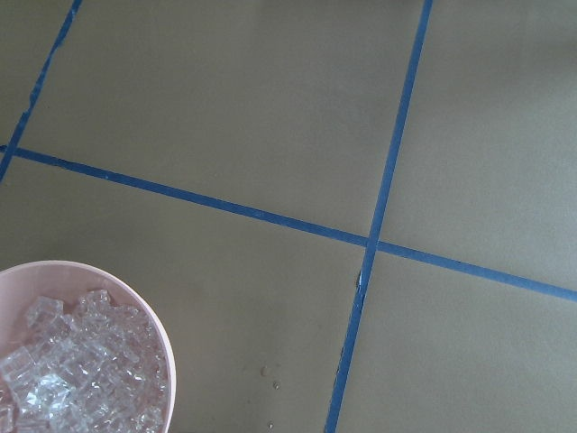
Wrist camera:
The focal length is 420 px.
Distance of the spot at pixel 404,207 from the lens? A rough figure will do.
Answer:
44 cm
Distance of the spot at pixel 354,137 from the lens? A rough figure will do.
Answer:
46 cm
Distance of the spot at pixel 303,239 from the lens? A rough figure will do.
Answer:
43 cm
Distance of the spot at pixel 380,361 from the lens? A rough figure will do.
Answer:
41 cm
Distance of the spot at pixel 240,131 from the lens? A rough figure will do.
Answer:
46 cm
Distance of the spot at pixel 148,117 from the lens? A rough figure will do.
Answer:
46 cm
